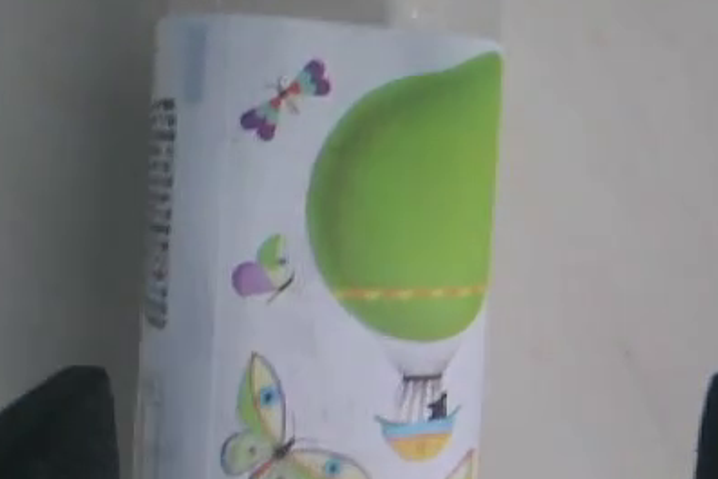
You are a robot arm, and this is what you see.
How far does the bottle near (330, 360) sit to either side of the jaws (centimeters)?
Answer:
Left by 1.1 cm.
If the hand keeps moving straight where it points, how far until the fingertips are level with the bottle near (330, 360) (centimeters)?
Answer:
2.4 cm.
